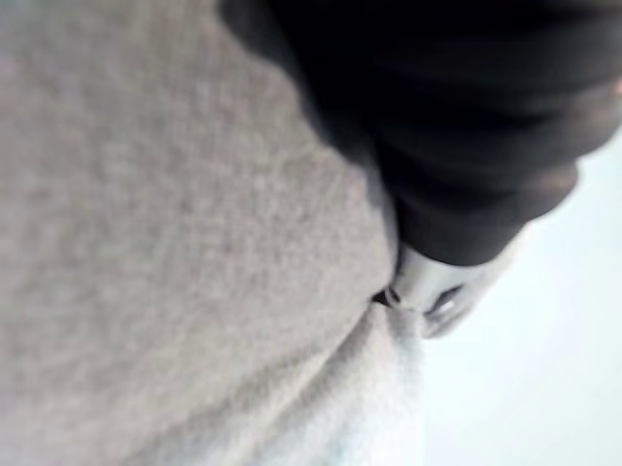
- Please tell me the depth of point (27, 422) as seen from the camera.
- About 0.033 m.
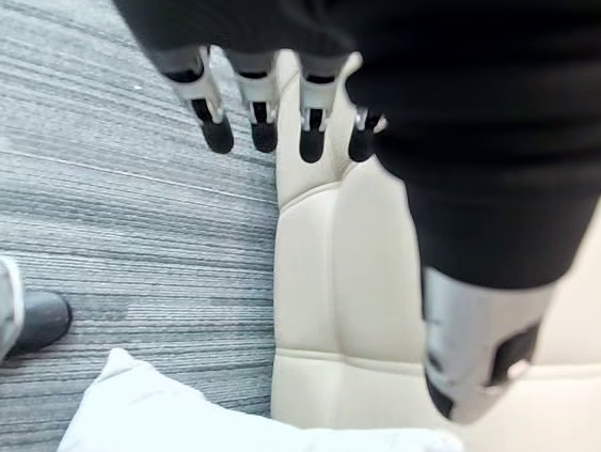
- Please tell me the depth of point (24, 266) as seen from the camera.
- About 0.383 m.
